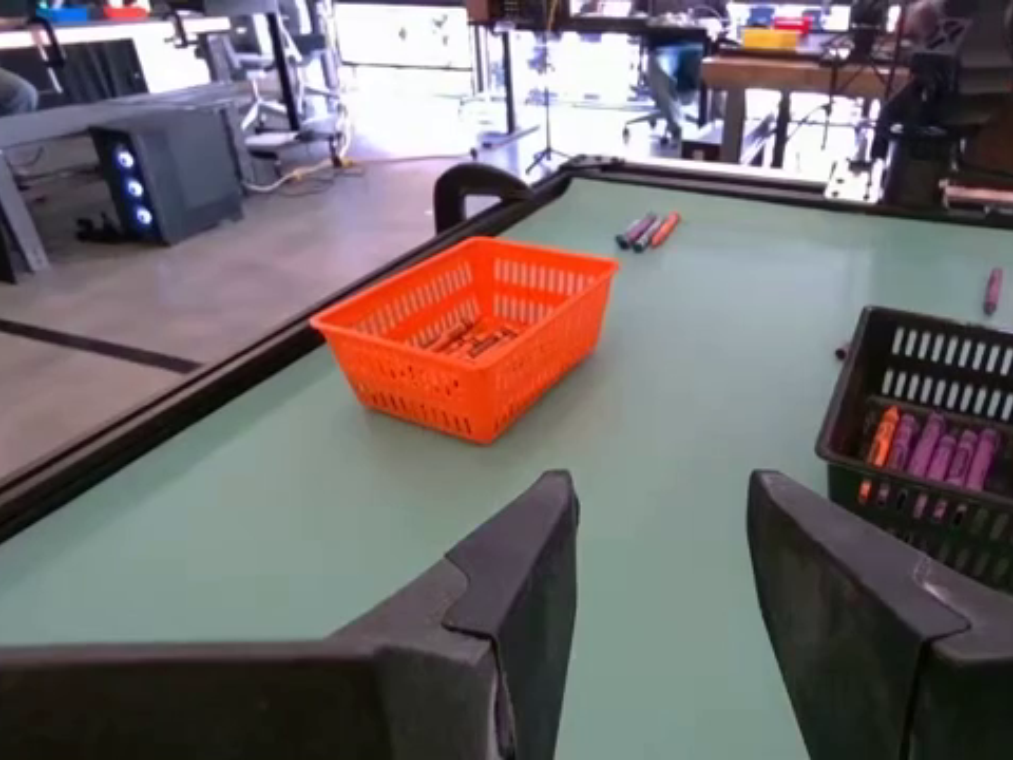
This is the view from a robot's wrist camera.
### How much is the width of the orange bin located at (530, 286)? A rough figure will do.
177 mm

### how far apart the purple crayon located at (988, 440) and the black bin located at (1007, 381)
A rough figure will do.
37 mm

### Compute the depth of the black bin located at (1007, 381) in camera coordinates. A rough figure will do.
375 mm

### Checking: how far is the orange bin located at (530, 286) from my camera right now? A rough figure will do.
471 mm

